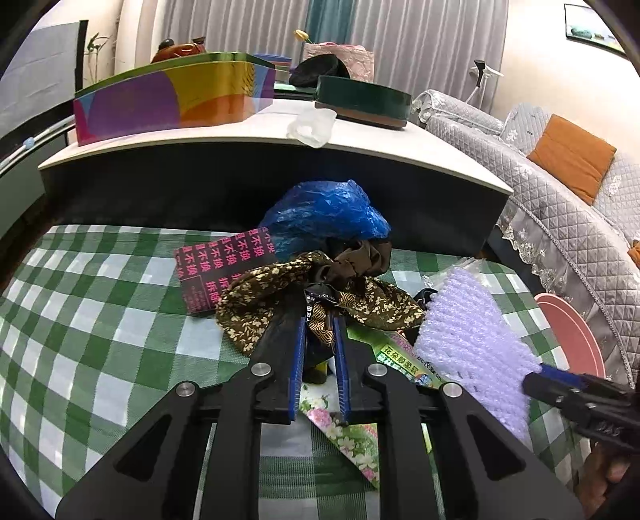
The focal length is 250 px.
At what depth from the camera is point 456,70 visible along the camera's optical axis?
54.91 inches

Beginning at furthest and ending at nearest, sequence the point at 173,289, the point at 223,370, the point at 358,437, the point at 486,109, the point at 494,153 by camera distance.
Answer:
the point at 486,109 > the point at 494,153 > the point at 173,289 > the point at 223,370 > the point at 358,437

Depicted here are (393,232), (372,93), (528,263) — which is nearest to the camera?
(393,232)

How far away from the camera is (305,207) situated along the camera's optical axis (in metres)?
0.157

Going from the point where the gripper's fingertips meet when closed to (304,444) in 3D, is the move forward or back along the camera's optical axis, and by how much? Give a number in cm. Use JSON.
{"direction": "back", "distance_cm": 2.1}

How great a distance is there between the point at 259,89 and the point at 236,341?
0.285m

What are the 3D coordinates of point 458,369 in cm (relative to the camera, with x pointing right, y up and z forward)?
(7.6, -6.0, 11.1)

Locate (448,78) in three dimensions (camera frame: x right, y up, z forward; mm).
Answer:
(1097, 1565, 1465)

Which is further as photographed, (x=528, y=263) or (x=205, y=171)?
(x=528, y=263)

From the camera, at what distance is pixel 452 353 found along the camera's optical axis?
11.5 centimetres

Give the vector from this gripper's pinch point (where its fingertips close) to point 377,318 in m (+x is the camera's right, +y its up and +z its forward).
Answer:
(0.032, 0.003, 0.001)

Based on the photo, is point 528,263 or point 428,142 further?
point 528,263

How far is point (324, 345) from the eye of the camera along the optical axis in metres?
0.115

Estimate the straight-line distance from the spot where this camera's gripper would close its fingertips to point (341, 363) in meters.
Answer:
0.050

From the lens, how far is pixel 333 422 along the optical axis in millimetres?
104

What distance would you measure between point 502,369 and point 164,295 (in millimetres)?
244

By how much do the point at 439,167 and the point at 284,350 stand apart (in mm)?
193

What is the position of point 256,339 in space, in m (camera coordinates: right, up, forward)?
(-0.040, -0.049, 0.146)

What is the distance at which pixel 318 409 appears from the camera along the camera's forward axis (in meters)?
0.110

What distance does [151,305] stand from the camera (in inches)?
6.24

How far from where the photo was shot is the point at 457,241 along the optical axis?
24.4 centimetres

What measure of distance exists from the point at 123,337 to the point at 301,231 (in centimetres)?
15.6

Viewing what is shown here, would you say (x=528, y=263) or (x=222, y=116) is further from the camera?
(x=528, y=263)

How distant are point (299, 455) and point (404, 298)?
0.360ft

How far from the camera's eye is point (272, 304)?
0.152 m

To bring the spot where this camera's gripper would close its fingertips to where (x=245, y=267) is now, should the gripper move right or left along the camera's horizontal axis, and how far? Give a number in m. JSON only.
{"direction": "left", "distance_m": 0.056}

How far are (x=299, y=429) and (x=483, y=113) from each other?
78.98 inches
